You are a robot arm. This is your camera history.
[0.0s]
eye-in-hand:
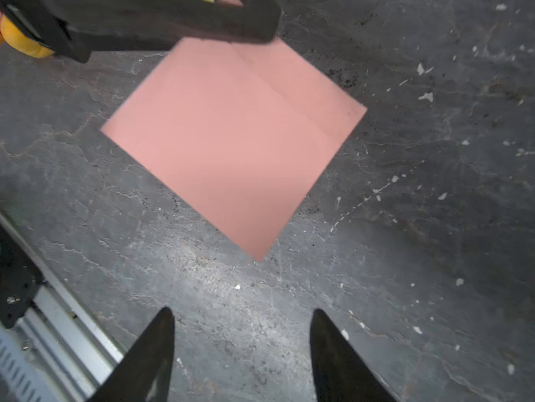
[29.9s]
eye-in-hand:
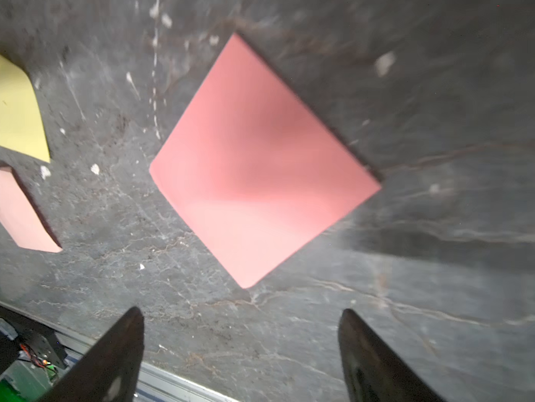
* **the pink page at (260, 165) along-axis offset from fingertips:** 4.1 centimetres
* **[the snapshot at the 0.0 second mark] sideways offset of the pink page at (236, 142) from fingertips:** 0.4 centimetres left
